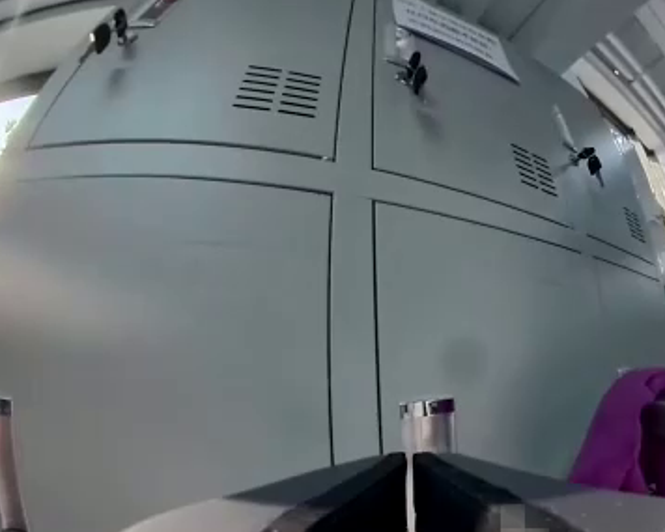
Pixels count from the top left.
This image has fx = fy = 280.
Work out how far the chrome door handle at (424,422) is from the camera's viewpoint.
It's 15.8 centimeters away.
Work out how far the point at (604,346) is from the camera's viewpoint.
It's 21.4 centimeters away.
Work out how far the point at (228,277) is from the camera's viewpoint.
It's 17.4 centimeters away.
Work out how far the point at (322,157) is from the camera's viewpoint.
It's 21.9 centimeters away.
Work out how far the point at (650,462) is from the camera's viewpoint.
It's 6.8 centimeters away.
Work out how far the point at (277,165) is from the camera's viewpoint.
It's 20.9 centimeters away.
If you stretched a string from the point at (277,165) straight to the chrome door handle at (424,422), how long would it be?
Around 20.7 centimeters.
